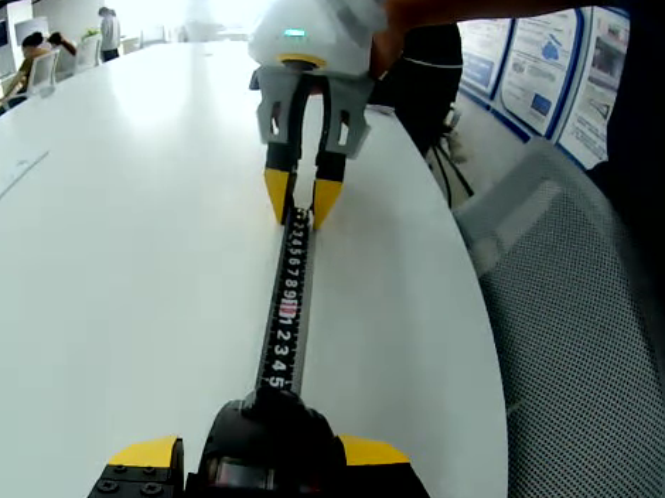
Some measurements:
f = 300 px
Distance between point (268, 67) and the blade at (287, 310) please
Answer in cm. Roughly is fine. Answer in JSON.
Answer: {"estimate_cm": 18}
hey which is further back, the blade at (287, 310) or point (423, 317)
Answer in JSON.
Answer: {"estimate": "point (423, 317)"}
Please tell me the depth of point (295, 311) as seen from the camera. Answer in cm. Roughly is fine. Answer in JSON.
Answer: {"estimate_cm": 19}
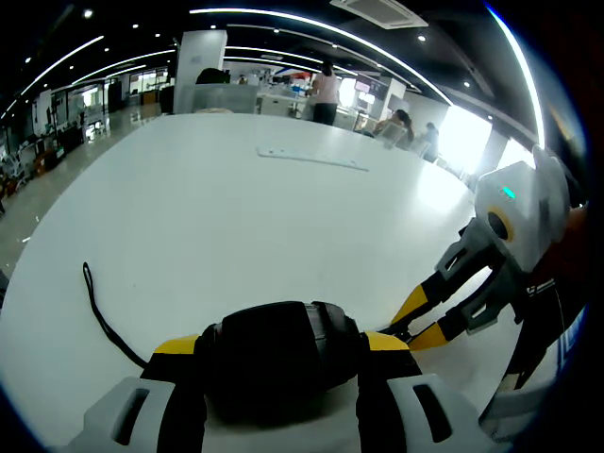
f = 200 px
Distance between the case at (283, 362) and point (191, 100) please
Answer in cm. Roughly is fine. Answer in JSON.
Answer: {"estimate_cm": 119}
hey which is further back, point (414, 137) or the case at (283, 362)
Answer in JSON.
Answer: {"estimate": "point (414, 137)"}
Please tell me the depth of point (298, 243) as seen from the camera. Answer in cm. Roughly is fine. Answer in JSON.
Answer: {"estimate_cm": 23}
